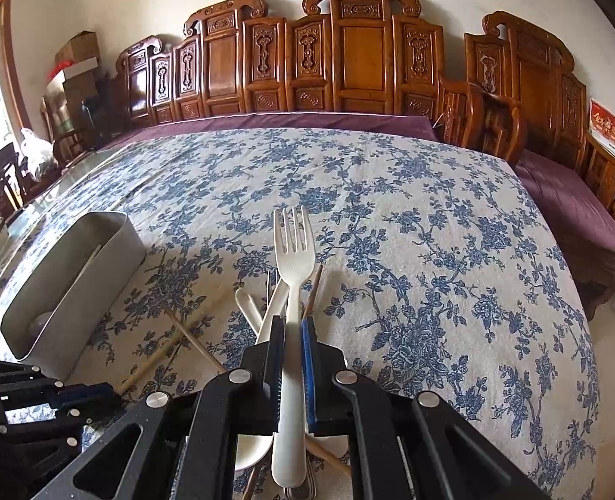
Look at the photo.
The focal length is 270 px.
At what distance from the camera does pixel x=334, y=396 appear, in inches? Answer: 2.9 inches
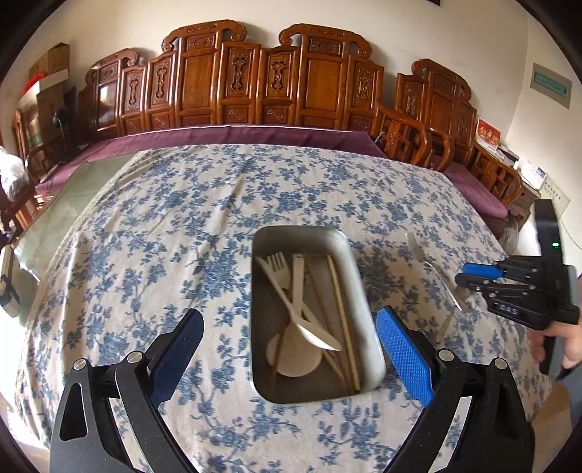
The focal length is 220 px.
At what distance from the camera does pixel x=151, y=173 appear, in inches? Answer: 18.4 inches
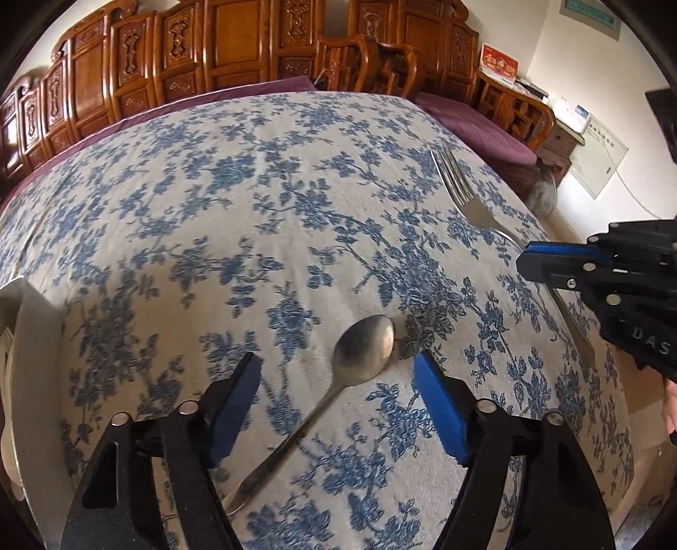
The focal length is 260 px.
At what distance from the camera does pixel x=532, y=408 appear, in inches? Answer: 5.3 inches
